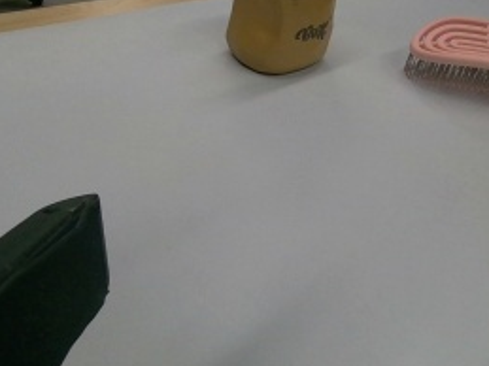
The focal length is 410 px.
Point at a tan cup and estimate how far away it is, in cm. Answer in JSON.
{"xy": [284, 2], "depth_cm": 28.3}
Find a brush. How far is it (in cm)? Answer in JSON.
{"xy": [478, 55], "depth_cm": 31.1}
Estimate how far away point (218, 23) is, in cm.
38.7
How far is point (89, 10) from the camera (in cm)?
42.0
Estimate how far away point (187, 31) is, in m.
0.368
